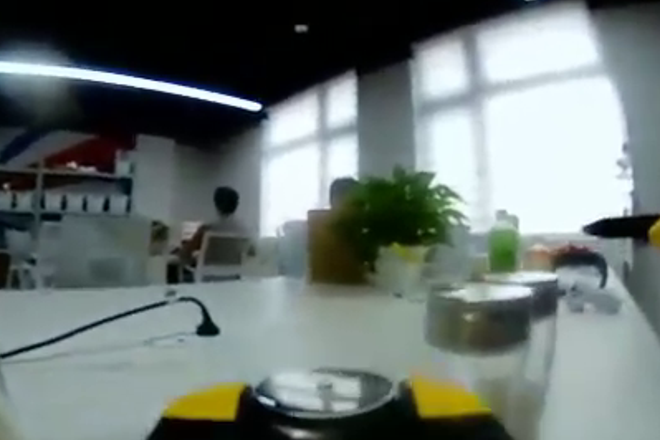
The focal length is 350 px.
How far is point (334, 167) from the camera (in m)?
3.539
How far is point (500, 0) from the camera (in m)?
2.149
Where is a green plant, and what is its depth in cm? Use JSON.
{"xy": [397, 210], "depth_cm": 96.3}
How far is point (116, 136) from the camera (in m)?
4.250
